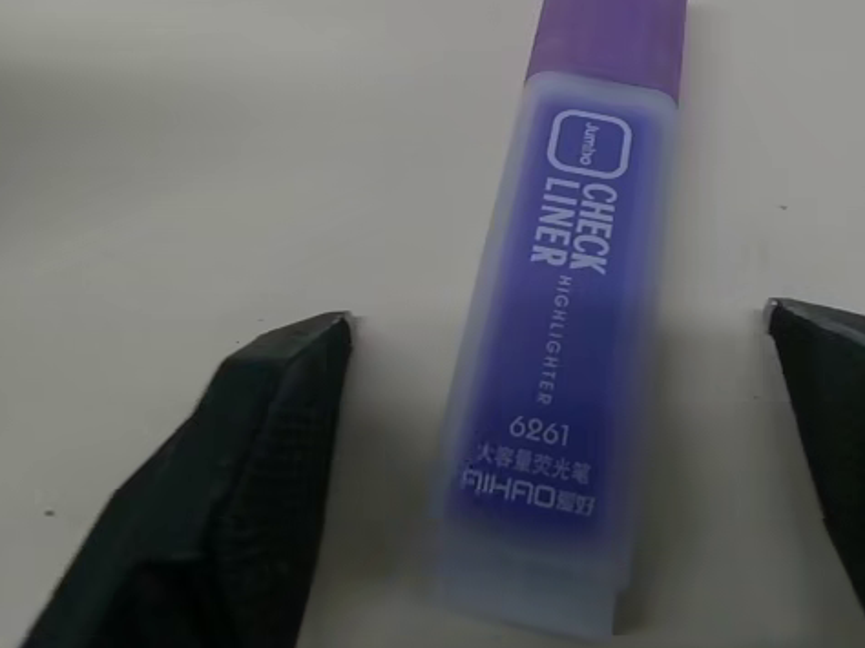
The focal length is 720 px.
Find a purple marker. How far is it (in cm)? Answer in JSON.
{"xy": [570, 292], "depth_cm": 9.1}
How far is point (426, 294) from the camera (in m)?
0.108
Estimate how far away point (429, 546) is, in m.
0.083
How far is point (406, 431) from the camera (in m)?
0.098
